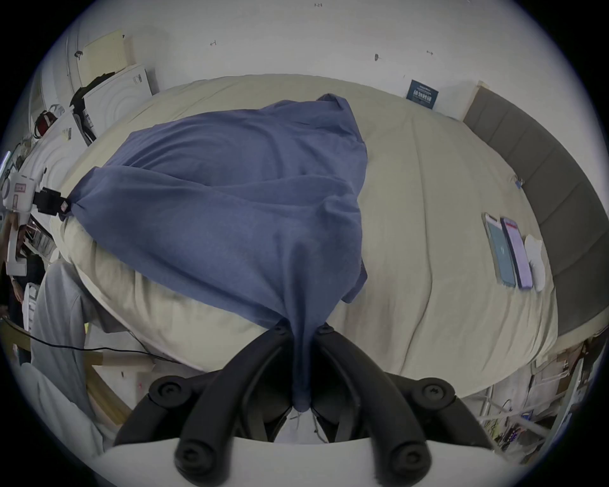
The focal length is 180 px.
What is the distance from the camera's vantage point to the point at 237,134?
0.806 ft

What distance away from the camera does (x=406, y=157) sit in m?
0.273

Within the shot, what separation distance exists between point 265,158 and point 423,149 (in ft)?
1.088

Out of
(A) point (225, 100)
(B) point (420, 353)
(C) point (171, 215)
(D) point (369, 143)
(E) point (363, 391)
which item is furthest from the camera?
(A) point (225, 100)

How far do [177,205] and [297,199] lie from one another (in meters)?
0.141

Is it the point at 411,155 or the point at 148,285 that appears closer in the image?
the point at 148,285

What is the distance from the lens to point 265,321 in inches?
5.49

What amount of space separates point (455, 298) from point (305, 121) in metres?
0.334

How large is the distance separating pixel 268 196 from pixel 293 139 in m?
0.114

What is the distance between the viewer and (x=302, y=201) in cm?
19.4

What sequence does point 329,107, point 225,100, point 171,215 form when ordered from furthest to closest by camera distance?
1. point 225,100
2. point 329,107
3. point 171,215

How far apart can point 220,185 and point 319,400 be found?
230mm

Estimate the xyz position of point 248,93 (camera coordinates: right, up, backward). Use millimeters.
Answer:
(-174, 465, -412)

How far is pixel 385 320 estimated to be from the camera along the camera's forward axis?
14.5 centimetres

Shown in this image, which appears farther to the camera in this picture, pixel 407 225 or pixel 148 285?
pixel 407 225

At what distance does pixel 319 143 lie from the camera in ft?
0.776

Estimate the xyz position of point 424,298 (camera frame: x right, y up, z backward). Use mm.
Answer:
(125, -57, -156)

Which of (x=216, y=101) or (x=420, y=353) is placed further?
(x=216, y=101)

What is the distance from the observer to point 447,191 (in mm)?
241

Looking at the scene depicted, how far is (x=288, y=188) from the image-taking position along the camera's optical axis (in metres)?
0.196

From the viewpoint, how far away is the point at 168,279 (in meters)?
0.144

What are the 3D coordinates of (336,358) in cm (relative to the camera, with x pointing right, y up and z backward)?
(1.3, -4.8, -6.6)

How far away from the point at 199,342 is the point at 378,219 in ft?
0.739
